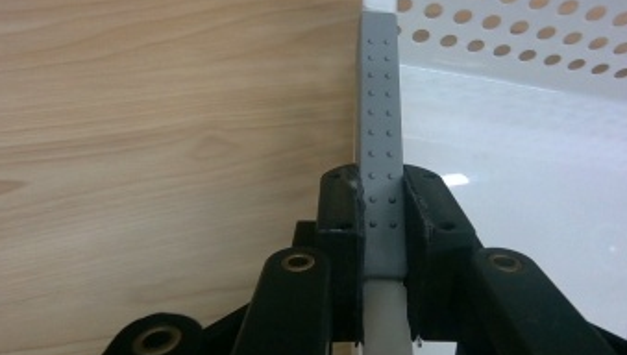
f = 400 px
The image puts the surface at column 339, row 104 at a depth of twenty centimetres.
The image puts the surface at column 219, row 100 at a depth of nineteen centimetres.
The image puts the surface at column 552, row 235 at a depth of eighteen centimetres.
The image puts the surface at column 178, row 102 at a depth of nineteen centimetres.
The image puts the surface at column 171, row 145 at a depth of eighteen centimetres.
